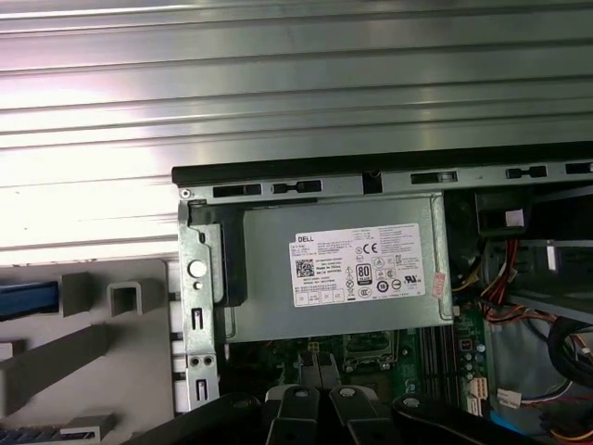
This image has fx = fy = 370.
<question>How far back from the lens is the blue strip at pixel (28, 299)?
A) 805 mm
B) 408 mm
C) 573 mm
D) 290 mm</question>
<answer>D)</answer>
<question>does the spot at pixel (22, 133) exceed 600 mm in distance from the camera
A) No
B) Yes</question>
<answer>A)</answer>
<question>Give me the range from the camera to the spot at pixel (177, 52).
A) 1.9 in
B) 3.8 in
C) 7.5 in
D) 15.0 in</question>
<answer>D)</answer>
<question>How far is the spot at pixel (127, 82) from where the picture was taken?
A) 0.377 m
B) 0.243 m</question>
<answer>A)</answer>
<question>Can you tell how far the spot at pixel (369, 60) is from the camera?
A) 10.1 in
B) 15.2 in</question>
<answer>B)</answer>
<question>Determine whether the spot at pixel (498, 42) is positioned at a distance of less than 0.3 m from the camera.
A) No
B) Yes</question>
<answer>A)</answer>
